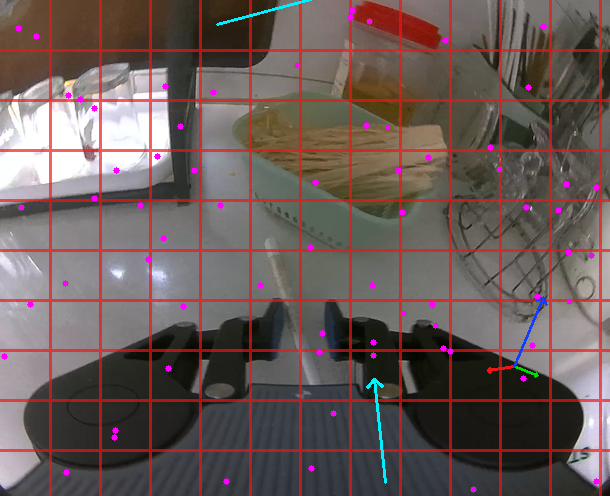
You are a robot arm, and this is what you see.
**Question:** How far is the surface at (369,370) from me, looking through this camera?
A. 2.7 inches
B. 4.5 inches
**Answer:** A

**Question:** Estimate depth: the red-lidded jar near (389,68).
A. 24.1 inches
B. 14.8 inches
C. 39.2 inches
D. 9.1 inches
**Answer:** D

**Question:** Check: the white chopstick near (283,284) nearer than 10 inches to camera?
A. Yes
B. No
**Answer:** A

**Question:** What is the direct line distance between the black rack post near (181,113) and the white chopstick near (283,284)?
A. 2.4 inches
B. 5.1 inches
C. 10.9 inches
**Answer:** B

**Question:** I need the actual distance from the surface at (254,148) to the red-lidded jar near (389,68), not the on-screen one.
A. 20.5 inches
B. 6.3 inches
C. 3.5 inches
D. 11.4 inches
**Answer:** B

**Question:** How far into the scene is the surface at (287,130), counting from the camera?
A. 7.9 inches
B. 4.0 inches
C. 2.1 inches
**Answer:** A

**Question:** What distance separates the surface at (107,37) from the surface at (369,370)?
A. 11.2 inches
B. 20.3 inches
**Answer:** A

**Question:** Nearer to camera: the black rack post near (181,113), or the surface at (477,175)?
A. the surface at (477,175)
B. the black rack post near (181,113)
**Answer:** B

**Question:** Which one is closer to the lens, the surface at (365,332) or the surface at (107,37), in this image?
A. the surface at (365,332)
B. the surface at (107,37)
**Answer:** A

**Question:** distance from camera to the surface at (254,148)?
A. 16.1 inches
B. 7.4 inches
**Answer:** B

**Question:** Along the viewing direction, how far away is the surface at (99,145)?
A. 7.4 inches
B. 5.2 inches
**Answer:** A

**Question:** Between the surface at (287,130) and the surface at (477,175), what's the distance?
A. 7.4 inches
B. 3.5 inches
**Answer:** A

